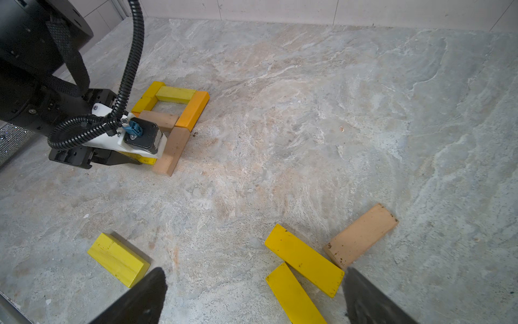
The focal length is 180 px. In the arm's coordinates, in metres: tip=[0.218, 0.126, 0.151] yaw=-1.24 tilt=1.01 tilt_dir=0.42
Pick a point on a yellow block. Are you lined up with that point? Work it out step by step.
Yellow block: at (290, 249)
Where the gripper would land if it went straight down: (267, 282)
Error right in the picture ≈ 0.028 m
Error up in the picture ≈ 0.034 m
Picture right, in the arm's axes = (cos(yaw), sin(yaw)) = (cos(-1.24), sin(-1.24)) = (0.325, -0.946)
Picture up, in the arm's axes = (-sin(yaw), cos(yaw)) = (0.946, 0.325)
Move = error right · picture right + error up · picture up = 0.028 · (0.325, -0.946) + 0.034 · (0.946, 0.325) = (0.041, -0.015) m
Goal = tip + move = (0.218, 0.126) + (0.041, -0.015) = (0.259, 0.111) m
Distance to move = √(0.041² + (-0.015)²) = 0.044 m
Lined up (within 0.02 m)? 0.044 ≥ 0.02, so no
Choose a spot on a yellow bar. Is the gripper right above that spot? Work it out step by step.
Yellow bar: at (303, 313)
Where the gripper would land if it went straight down: (267, 282)
Error right in the picture ≈ 0.036 m
Error up in the picture ≈ -0.026 m
Picture right, in the arm's axes = (cos(yaw), sin(yaw)) = (cos(-1.24), sin(-1.24)) = (0.325, -0.946)
Picture up, in the arm's axes = (-sin(yaw), cos(yaw)) = (0.946, 0.325)
Move = error right · picture right + error up · picture up = 0.036 · (0.325, -0.946) + (-0.026) · (0.946, 0.325) = (-0.013, -0.043) m
Goal = tip + move = (0.218, 0.126) + (-0.013, -0.043) = (0.205, 0.083) m
Distance to move = √((-0.013)² + (-0.043)²) = 0.045 m
Lined up (within 0.02 m)? 0.045 ≥ 0.02, so no
